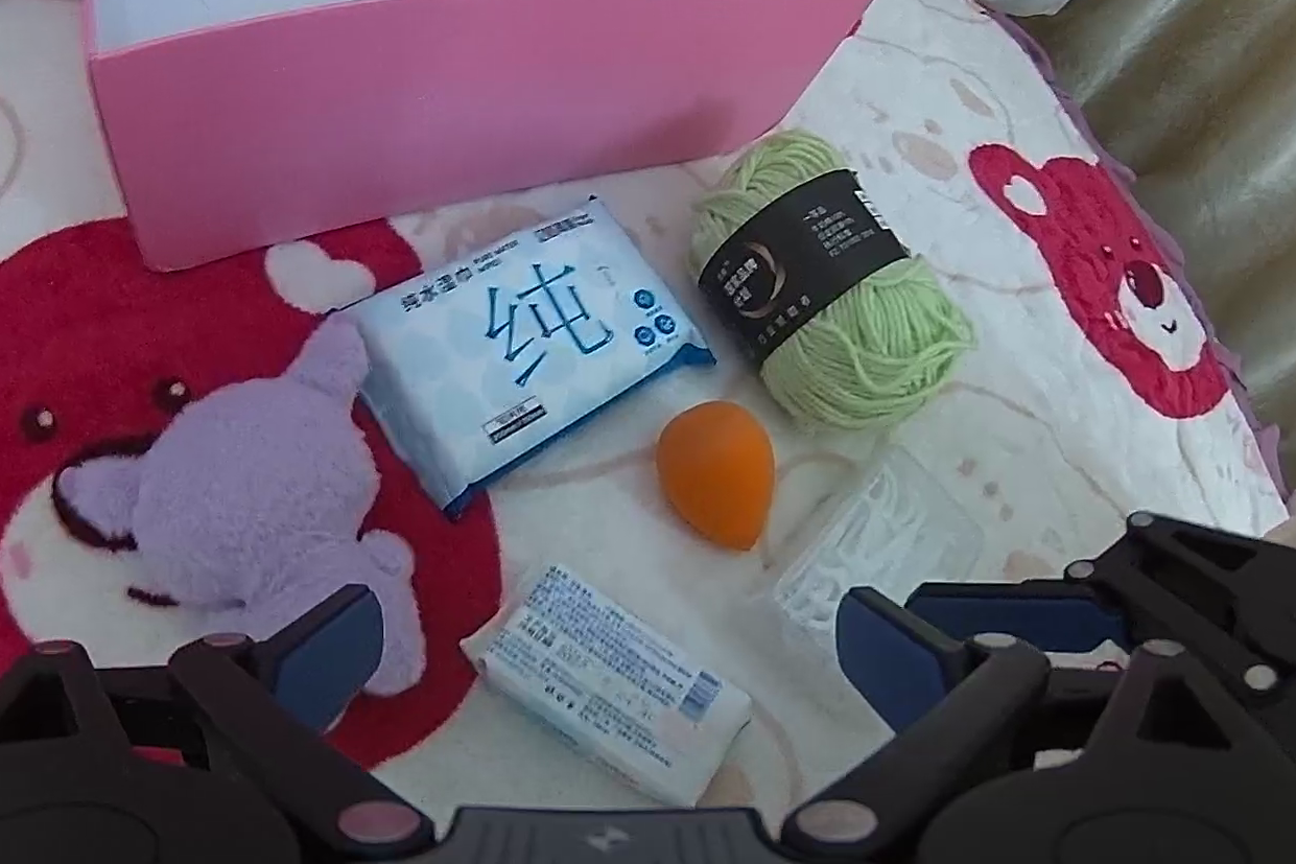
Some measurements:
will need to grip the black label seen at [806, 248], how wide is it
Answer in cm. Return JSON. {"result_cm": 4.2}
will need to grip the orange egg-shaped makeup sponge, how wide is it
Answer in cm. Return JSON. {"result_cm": 3.9}
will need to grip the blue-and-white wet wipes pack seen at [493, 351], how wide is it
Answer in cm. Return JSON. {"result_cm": 7.1}
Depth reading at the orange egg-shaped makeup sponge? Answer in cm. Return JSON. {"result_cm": 25.6}
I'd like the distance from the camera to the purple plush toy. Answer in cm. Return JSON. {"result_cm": 19.7}
